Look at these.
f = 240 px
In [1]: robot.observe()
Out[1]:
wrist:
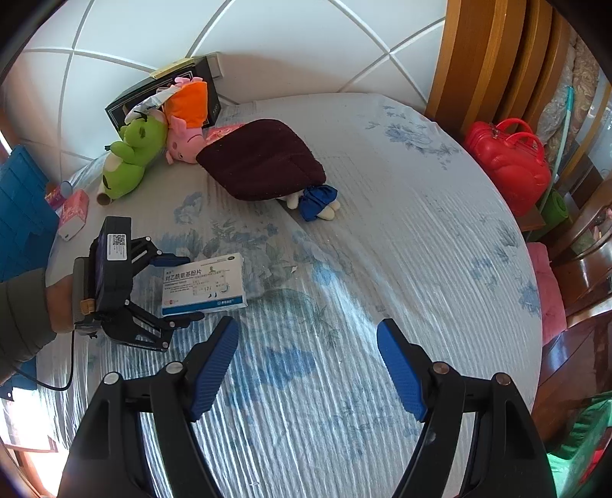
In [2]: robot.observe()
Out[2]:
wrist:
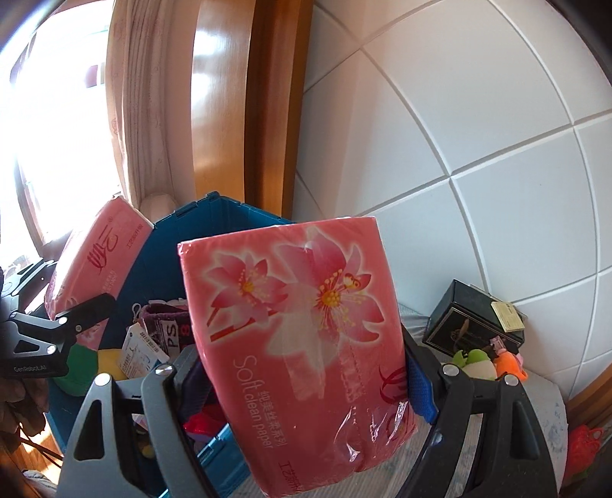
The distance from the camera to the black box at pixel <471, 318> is 19 in.
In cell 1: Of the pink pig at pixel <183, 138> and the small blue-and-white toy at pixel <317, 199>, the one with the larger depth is the pink pig.
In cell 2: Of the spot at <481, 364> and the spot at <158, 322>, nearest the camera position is the spot at <158, 322>.
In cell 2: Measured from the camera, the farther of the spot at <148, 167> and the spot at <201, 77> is the spot at <148, 167>.
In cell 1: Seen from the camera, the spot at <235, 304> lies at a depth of 11 in.
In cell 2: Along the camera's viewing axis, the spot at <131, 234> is 6 in out.
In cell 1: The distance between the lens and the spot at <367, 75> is 20 in.
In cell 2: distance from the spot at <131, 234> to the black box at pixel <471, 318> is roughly 27 in
